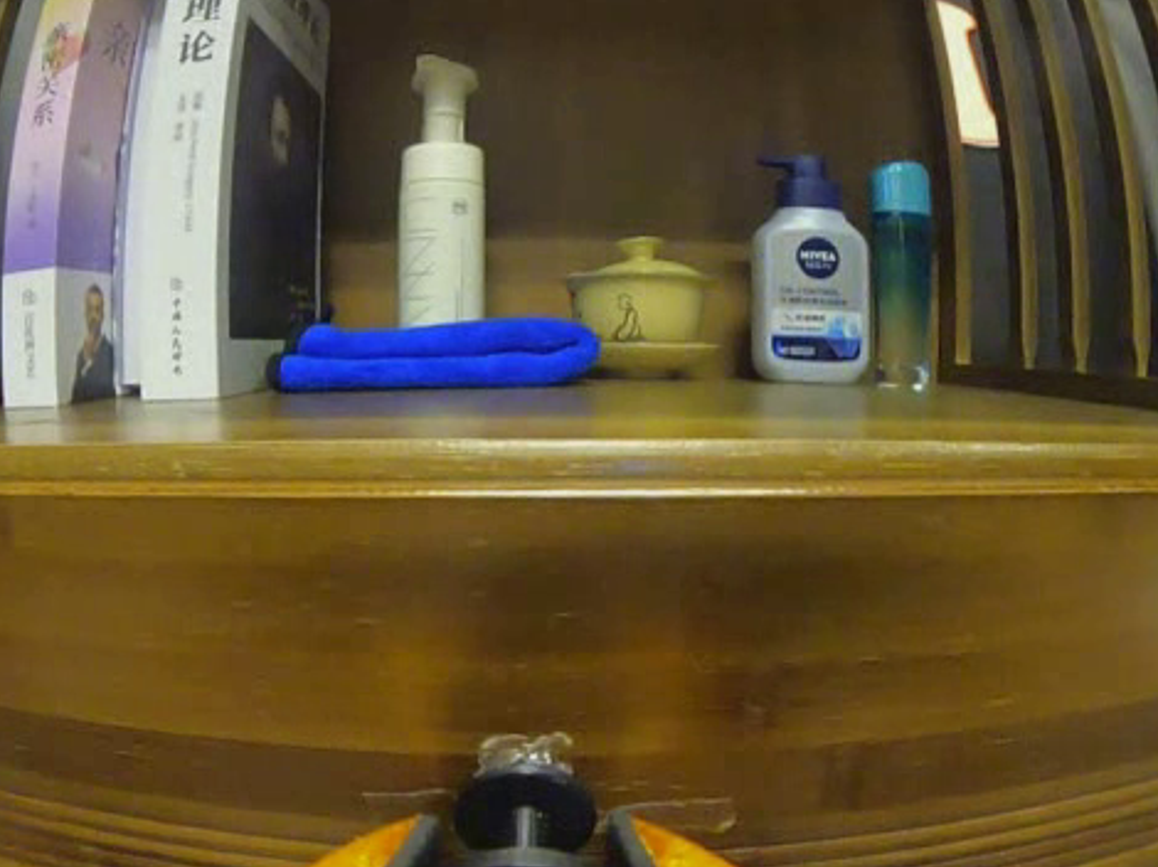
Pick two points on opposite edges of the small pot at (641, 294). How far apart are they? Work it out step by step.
Real size ≈ 6.8 cm
Edges: (570, 290), (703, 290)
Size in pixels = 703 - 570 = 133 px
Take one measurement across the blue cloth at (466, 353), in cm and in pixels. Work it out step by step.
Real size ≈ 13.4 cm
Edges: (281, 358), (596, 350)
Size in pixels = √((596 - 281)² + (358 - 350)²) = 315 px
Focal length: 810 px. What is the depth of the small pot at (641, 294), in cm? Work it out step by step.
Depth = focal length · real size / size in pixels = 810 · 6.8 / 133 = 41.4 cm
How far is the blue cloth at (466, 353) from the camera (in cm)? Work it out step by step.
Depth = focal length · real size / size in pixels = 810 · 13.4 / 315 = 34.5 cm
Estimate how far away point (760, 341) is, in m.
0.404
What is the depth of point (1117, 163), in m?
0.266
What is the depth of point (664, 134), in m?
0.459
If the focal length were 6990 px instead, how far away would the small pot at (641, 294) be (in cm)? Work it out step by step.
Depth = focal length · real size / size in pixels = 6990 · 6.8 / 133 = 357.4 cm
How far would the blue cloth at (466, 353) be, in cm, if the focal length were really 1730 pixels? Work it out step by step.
Depth = focal length · real size / size in pixels = 1730 · 13.4 / 315 = 73.6 cm
